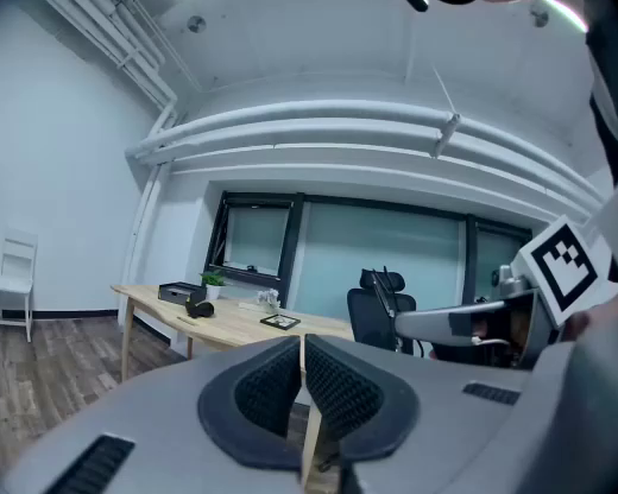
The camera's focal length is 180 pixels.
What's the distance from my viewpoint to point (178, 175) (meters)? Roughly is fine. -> 1.8 m.
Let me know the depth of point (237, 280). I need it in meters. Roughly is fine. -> 1.7 m.
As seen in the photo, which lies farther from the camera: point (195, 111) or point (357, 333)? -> Point (195, 111).
